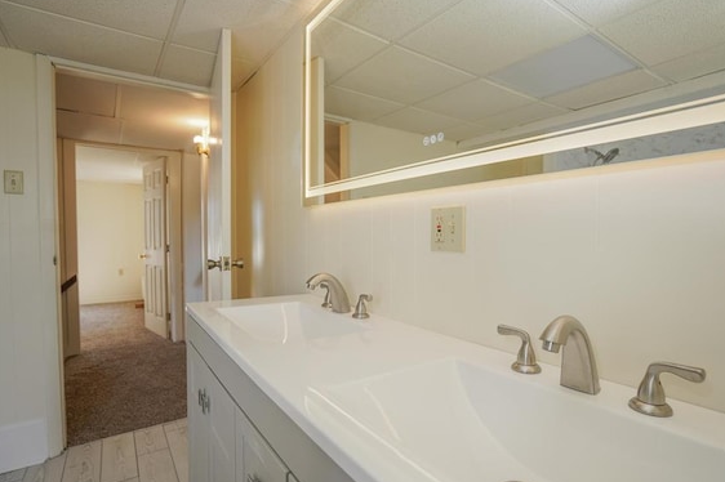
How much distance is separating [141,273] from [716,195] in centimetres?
749

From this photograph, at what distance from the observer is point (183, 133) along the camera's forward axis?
333 cm

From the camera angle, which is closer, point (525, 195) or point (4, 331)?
point (525, 195)

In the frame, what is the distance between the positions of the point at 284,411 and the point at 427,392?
0.26 metres

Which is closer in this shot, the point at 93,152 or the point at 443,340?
the point at 443,340

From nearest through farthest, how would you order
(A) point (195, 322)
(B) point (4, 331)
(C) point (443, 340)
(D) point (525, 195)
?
(D) point (525, 195) < (C) point (443, 340) < (A) point (195, 322) < (B) point (4, 331)

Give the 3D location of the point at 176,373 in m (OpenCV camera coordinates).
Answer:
(-1.45, 1.04, 3.02)

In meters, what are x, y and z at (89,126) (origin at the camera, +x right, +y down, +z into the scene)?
(-2.17, -0.91, 3.16)

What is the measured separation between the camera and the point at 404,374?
26.6 inches

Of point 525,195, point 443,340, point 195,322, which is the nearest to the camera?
point 525,195

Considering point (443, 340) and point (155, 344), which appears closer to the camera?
point (443, 340)

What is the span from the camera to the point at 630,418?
48 centimetres

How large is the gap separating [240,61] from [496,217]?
1.73m

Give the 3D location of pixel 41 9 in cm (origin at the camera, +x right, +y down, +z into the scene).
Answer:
(-121, -88, 152)

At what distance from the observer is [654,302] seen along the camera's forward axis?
0.55m

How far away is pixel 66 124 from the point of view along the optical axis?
3.09 m

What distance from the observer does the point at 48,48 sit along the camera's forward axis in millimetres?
1833

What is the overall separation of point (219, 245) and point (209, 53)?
3.14 ft

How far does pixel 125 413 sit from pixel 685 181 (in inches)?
115

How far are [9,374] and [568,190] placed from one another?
252 centimetres

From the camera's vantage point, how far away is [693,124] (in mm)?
509

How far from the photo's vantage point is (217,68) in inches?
69.4

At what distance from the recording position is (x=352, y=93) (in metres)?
1.33
